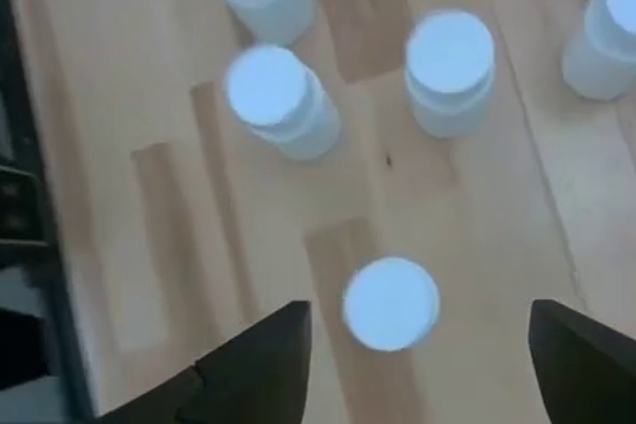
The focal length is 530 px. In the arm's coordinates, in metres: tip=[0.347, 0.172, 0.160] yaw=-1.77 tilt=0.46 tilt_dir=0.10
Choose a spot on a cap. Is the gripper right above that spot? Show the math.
Cap: pixel (390, 308)
Spot straight below the gripper: (436, 297)
Offset right in the image: about -0.017 m
Offset up in the image: about -0.005 m
Image right, in the arm's axes = (cos(yaw), sin(yaw)) = (cos(-1.77), sin(-1.77)) = (-0.198, -0.980)
Image up, in the arm's axes = (-sin(yaw), cos(yaw)) = (0.980, -0.198)
Move = offset right * image right + offset up * image up = -0.017 * (-0.198, -0.980) + (-0.005) * (0.980, -0.198) = (-0.002, 0.018) m
Target = tip + move = (0.347, 0.172) + (-0.002, 0.018) = (0.345, 0.190) m
Distance to move = sqrt((-0.002)^2 + 0.018^2) = 0.018 m
Lined up (within 0.02 m)? 0.018 < 0.02, so yes
